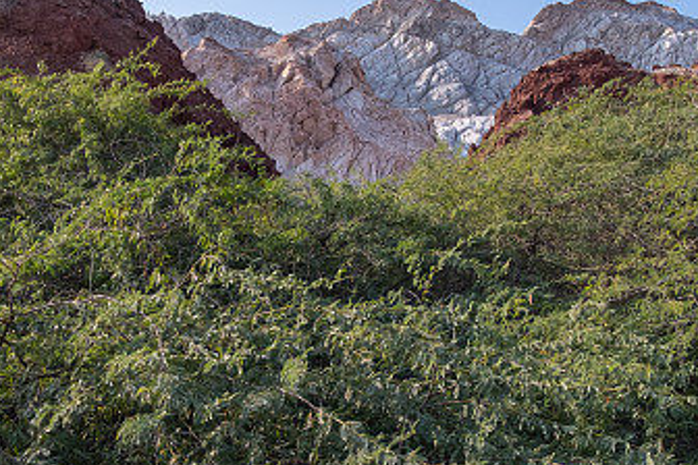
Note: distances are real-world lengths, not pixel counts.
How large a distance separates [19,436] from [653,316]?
311 centimetres

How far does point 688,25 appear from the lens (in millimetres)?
43891

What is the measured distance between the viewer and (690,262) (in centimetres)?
406

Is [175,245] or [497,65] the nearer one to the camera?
[175,245]

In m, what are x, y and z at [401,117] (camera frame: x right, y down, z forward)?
(2.14, -4.64, 27.92)

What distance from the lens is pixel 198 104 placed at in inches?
262

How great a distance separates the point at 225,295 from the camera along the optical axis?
10.3ft

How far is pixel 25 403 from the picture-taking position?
2227 mm

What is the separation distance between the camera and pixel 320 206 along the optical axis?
4.25 metres

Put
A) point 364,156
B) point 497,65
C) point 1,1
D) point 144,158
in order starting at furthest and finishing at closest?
1. point 497,65
2. point 364,156
3. point 1,1
4. point 144,158

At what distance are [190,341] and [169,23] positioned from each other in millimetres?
43438

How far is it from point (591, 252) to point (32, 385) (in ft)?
11.5

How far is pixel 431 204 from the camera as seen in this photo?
4.88 metres

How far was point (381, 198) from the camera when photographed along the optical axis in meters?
4.51

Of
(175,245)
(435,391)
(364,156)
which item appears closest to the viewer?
(435,391)

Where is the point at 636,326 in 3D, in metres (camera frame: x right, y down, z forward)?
(1.54, 0.52, 3.57)

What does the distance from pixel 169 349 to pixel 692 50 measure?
4638 centimetres

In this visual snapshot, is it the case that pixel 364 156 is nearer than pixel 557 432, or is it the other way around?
pixel 557 432

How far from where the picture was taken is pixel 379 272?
3919 millimetres

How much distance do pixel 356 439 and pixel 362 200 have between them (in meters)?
2.53

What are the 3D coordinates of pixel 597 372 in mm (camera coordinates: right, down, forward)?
(1045, 599, 2794)

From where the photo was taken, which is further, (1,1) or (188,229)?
(1,1)

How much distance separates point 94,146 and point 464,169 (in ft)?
9.36
